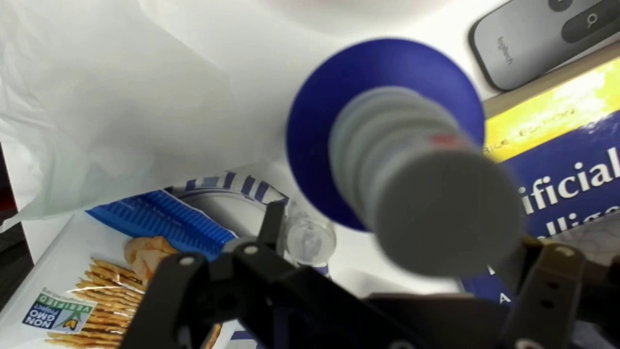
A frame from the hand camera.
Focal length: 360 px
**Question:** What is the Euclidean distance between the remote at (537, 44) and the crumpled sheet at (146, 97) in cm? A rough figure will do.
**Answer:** That's roughly 21 cm.

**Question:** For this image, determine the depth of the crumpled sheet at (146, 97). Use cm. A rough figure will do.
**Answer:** 18 cm.

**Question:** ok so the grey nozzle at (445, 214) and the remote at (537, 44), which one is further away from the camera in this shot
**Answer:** The remote is more distant.

